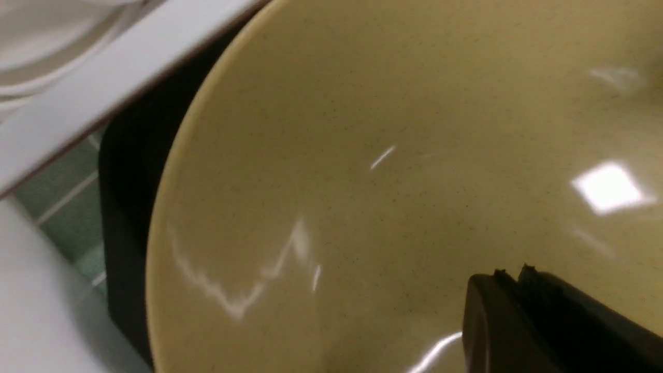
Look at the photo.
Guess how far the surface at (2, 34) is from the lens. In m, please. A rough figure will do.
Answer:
0.21 metres.
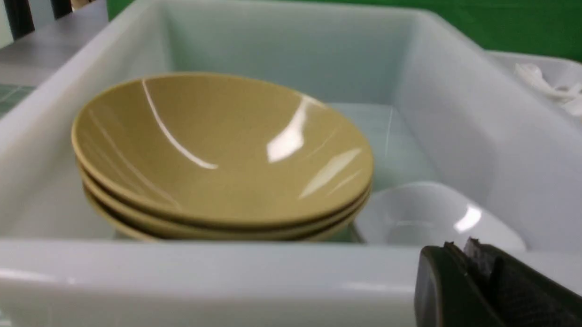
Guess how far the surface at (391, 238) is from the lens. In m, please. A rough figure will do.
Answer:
0.37 metres.
